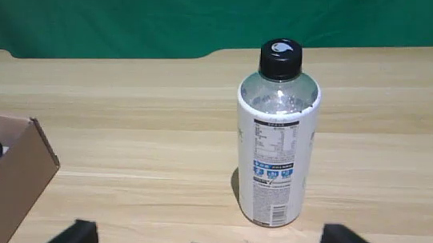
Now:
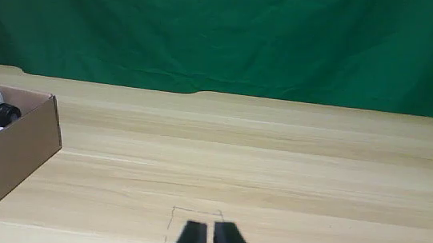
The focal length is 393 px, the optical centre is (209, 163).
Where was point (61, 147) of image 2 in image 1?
[59, 167]
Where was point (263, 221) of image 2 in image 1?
out of view
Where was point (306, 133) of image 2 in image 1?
[351, 99]
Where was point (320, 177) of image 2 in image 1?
[372, 171]
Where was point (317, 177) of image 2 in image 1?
[367, 170]
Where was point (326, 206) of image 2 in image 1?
[381, 219]
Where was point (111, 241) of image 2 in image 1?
out of view
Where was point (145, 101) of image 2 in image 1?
[151, 78]
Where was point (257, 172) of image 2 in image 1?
hidden
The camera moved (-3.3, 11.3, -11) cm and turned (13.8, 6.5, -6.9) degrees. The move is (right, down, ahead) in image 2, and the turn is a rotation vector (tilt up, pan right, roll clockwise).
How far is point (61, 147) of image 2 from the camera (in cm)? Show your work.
In image 1: (59, 167)
Lens distortion: small
With the camera's turn undone = (59, 167) rotated by (-13.8, -6.5, 6.9) degrees = (-5, 244)
Shift in y = 244 - 147 = 97 px
Pixels from centre = 244 - 163 = 81 px
Depth = (focal length × move down - pixels from centre × move ahead) / shift = (393 × 11.3 - 81 × (-11)) / 97 = (4440.9 - (-891)) / 97 = 5331.9 / 97 = 55.0 cm
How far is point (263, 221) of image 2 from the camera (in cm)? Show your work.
In image 1: out of view, so can't triangulate
Estimated depth ≈ 46.2 cm
